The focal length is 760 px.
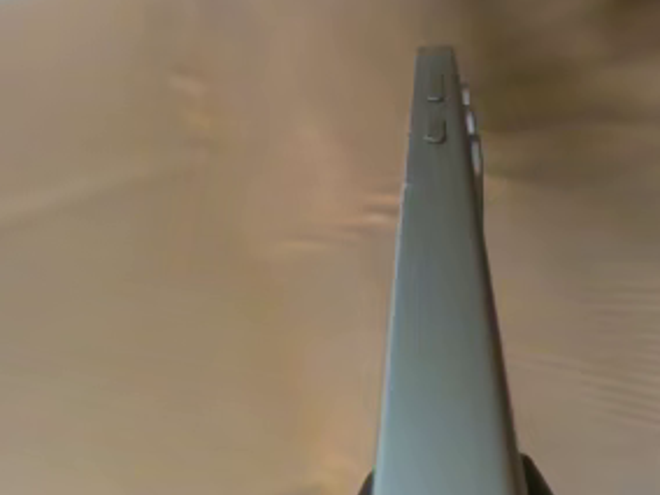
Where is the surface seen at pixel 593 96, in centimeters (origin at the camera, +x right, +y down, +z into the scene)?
(8.0, -4.6, 22.1)

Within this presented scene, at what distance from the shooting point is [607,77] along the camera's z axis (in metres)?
0.213

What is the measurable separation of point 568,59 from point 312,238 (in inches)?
13.97

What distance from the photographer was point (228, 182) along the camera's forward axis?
2.595ft

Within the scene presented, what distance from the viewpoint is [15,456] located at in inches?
30.84

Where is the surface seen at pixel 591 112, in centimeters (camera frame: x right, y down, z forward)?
(8.1, -4.2, 22.4)

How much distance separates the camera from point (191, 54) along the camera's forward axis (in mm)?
761

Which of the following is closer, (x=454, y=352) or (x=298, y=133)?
(x=454, y=352)

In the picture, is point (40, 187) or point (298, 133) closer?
point (298, 133)

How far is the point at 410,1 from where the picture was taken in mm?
311

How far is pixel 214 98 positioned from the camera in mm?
732

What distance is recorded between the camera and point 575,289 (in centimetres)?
26.3

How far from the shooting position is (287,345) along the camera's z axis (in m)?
0.803

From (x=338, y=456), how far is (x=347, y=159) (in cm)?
39.4

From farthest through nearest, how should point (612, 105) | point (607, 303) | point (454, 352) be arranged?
point (607, 303) → point (612, 105) → point (454, 352)

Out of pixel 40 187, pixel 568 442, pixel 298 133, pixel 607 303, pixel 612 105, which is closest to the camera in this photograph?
pixel 612 105

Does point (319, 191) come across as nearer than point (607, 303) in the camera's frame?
No

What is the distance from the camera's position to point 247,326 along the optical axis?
0.844m

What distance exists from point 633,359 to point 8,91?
71.5 centimetres

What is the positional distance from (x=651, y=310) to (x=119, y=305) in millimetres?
666

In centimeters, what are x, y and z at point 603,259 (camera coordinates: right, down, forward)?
(9.1, 0.4, 24.2)

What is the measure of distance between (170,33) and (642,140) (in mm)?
700

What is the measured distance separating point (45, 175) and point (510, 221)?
0.622 metres
